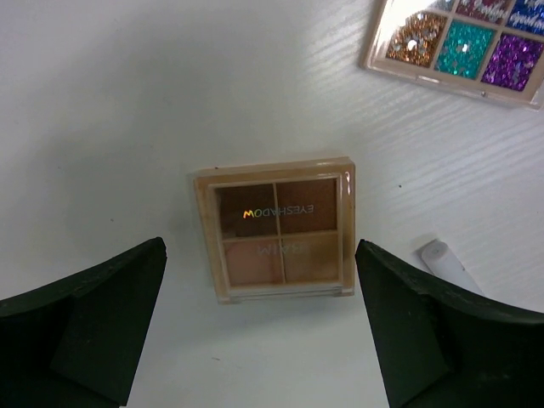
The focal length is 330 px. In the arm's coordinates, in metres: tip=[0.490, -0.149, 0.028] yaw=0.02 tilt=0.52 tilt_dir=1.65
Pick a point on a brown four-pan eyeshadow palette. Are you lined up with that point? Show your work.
Brown four-pan eyeshadow palette: at (280, 229)
Going straight down, the gripper lands at: (260, 241)
Gap right in the image ≈ 0.009 m
Gap up in the image ≈ 0.006 m
Image right, in the arm's axes = (cos(yaw), sin(yaw)) = (cos(0.02), sin(0.02)) = (1.000, 0.020)
Image up, in the arm's axes = (-sin(yaw), cos(yaw)) = (-0.020, 1.000)
Move = gap right × image right + gap up × image up = 0.009 × (1.000, 0.020) + 0.006 × (-0.020, 1.000) = (0.009, 0.006) m
Target = tip + move = (0.490, -0.149) + (0.009, 0.006) = (0.499, -0.143) m
Length of the move = √(0.009² + 0.006²) = 0.011 m
Lined up (within 0.02 m)? 0.011 < 0.02, so yes
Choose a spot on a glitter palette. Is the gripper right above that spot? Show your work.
Glitter palette: at (459, 46)
Going straight down, the gripper lands at: (260, 241)
Gap right in the image ≈ 0.076 m
Gap up in the image ≈ 0.081 m
Image right, in the arm's axes = (cos(yaw), sin(yaw)) = (cos(0.02), sin(0.02)) = (1.000, 0.020)
Image up, in the arm's axes = (-sin(yaw), cos(yaw)) = (-0.020, 1.000)
Move = gap right × image right + gap up × image up = 0.076 × (1.000, 0.020) + 0.081 × (-0.020, 1.000) = (0.074, 0.083) m
Target = tip + move = (0.490, -0.149) + (0.074, 0.083) = (0.564, -0.066) m
Length of the move = √(0.074² + 0.083²) = 0.111 m
Lined up (within 0.02 m)? 0.111 ≥ 0.02, so no
